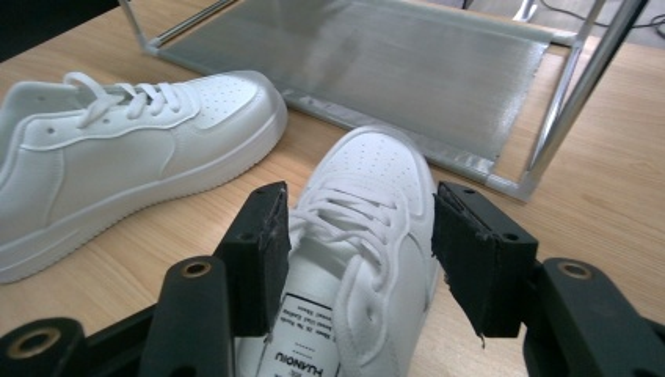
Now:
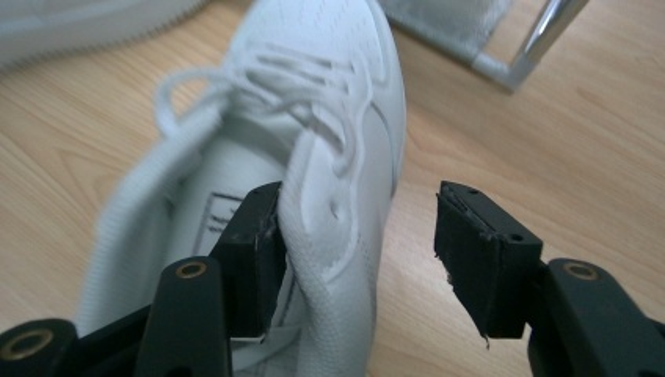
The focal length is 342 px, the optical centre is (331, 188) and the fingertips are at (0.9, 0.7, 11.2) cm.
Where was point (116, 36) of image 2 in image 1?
[206, 185]
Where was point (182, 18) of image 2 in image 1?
[251, 165]
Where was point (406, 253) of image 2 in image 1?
[452, 354]
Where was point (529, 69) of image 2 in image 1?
[536, 183]
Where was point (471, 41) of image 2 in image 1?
[481, 165]
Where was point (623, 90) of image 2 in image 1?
[625, 193]
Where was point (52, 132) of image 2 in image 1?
[156, 261]
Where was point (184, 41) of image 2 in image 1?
[252, 183]
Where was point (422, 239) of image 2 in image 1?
[465, 341]
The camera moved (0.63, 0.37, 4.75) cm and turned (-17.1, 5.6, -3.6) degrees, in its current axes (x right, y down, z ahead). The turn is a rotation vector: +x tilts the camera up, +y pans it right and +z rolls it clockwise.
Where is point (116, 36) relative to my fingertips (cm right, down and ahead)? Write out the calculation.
Same point in image 1: (206, 185)
Lens distortion: small
Corrected for the turn = (206, 185) rotated by (17.1, -5.6, 3.6) degrees = (162, 67)
Parallax in x = 162 - 116 = 46 px
Pixels from centre = 162 - 331 = -169 px
Depth = (focal length * move right - pixels from centre * move ahead) / parallax = (342 * 0.63 - (-169) * 4.75) / 46 = (215.46 - (-802.75)) / 46 = 1018.21 / 46 = 22.1 cm
Right of the camera = (x - centre x) * depth / focal length = (116 - 331) * 22.1 / 342 = -13.9 cm
Down from the camera = (y - centre y) * depth / focal length = (36 - 188) * 22.1 / 342 = -9.8 cm
Offset = (right, down, depth) - fingertips = (-13.9, -9.8, 22.1) - (0.9, 0.7, 11.2) = (-14.8, -10.5, 10.9) cm
Between the fingers? no
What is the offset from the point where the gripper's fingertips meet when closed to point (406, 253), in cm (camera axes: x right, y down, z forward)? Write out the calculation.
Same point in image 1: (452, 354)
Lens distortion: small
Corrected for the turn = (452, 354) rotated by (17.1, -5.6, 3.6) degrees = (400, 244)
Parallax in y = 244 - 253 = -9 px, too small to triangulate
Estimated depth ~ 19.0 cm
Right of the camera = (x - centre x) * depth / focal length = (406 - 331) * 19.0 / 342 = 4.2 cm
Down from the camera = (y - centre y) * depth / focal length = (253 - 188) * 19.0 / 342 = 3.6 cm
Offset = (right, down, depth) - fingertips = (4.2, 3.6, 19.0) - (0.9, 0.7, 11.2) = (3.3, 2.9, 7.8) cm
Between the fingers? no
